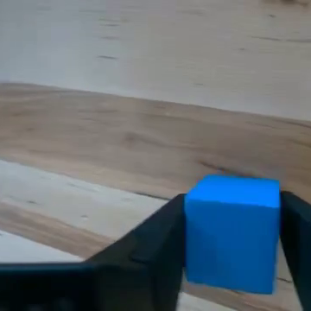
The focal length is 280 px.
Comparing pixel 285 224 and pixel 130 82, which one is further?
pixel 130 82

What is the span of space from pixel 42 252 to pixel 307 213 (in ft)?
0.492

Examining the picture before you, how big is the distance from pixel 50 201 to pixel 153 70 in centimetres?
9.2

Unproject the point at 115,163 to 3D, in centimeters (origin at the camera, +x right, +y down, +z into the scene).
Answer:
(-1.8, 0.3, 13.8)

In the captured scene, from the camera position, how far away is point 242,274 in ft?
0.279

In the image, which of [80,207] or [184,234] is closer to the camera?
[184,234]

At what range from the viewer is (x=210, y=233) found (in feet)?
0.284

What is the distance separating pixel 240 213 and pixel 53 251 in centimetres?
12.5

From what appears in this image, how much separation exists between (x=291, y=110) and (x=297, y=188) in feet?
0.098

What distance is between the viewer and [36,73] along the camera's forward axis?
150 mm

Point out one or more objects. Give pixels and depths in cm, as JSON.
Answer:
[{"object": "blue cube", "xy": [232, 229], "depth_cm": 8.4}]

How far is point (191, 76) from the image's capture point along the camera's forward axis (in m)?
0.112

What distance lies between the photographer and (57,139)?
0.498 ft

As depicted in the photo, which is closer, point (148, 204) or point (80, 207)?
point (148, 204)

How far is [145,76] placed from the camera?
0.122m

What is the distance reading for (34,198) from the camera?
16.8cm

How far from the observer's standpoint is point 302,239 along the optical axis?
0.243 feet

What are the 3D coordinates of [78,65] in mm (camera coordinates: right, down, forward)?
(-35, -41, 137)
